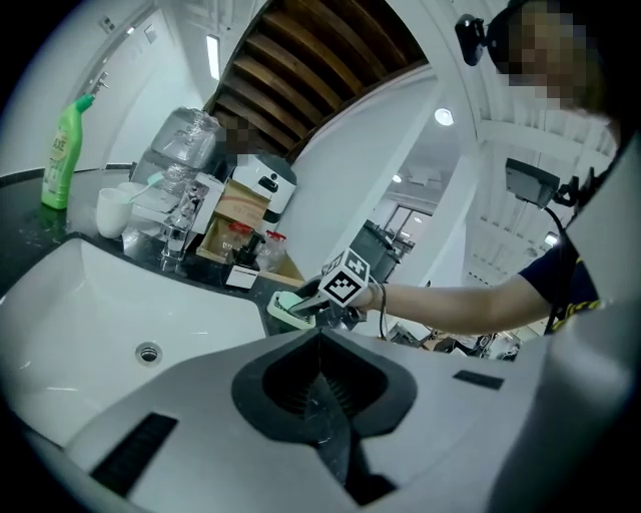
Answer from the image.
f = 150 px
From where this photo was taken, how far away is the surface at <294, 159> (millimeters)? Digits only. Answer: 2100
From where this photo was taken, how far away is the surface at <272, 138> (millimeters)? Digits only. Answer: 1630
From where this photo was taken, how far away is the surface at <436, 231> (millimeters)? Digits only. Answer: 1170
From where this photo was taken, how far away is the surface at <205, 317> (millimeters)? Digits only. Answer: 219
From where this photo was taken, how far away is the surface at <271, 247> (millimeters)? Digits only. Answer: 1024
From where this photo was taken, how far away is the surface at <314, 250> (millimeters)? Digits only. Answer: 931
